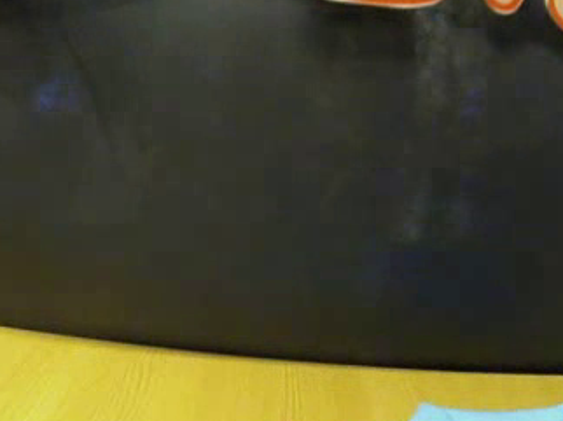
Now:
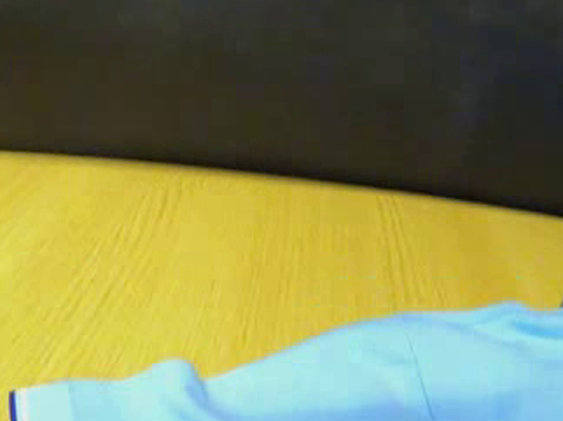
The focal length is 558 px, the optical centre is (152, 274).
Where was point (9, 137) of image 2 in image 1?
[29, 316]
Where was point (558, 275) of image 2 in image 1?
[402, 414]
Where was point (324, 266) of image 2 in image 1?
[241, 416]
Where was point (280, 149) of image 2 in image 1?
[219, 332]
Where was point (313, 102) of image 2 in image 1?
[241, 301]
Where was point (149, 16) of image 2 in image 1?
[132, 244]
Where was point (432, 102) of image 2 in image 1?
[323, 298]
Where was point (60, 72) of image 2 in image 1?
[69, 277]
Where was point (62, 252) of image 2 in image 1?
[77, 408]
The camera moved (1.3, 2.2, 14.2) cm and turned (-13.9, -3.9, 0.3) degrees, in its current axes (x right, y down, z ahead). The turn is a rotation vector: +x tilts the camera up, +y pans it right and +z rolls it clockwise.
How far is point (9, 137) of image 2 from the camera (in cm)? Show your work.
Match in image 1: (29, 316)
Lens distortion: too large to triangulate
Estimated depth ≈ 31.3 cm
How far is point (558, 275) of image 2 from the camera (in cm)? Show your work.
Match in image 1: (402, 414)
Lens distortion: too large to triangulate
Estimated depth ≈ 21.1 cm
